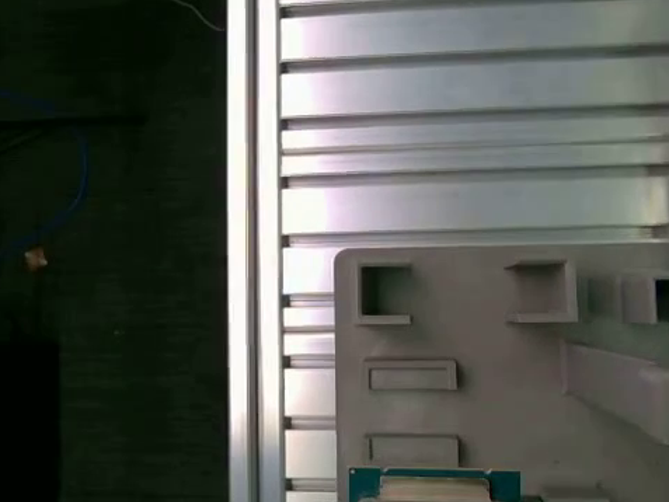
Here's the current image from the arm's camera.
From the look of it, the gray tray @ (501, 341) is 1 ft from the camera.
The picture puts the point at (119, 335) at a depth of 4 ft.
From the lens, the point at (104, 48) is about 4 ft away.
